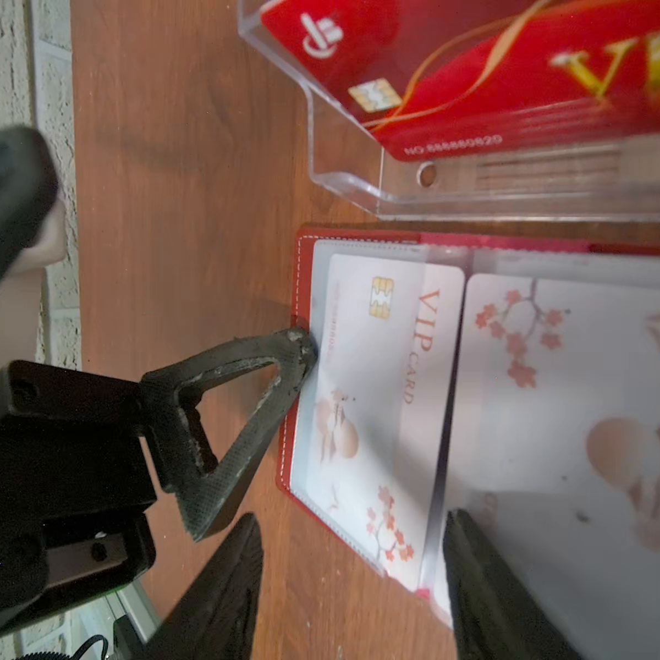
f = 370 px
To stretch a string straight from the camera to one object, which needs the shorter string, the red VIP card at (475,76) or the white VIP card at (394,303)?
The red VIP card.
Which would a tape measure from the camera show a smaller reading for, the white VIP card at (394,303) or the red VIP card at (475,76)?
The red VIP card.
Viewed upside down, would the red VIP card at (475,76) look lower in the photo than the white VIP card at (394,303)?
Yes.
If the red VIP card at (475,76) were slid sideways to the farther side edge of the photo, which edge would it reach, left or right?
Left.
